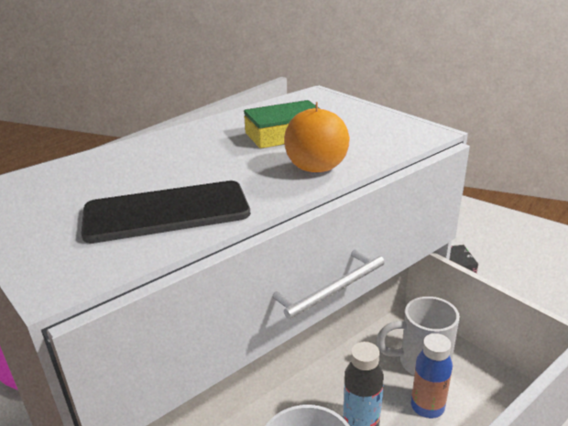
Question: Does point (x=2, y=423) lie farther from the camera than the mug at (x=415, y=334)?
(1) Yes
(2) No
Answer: (1)

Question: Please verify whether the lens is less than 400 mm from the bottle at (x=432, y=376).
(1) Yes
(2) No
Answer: (2)

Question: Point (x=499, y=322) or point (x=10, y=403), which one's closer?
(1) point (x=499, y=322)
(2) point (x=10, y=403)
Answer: (1)

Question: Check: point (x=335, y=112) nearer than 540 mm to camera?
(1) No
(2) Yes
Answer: (1)

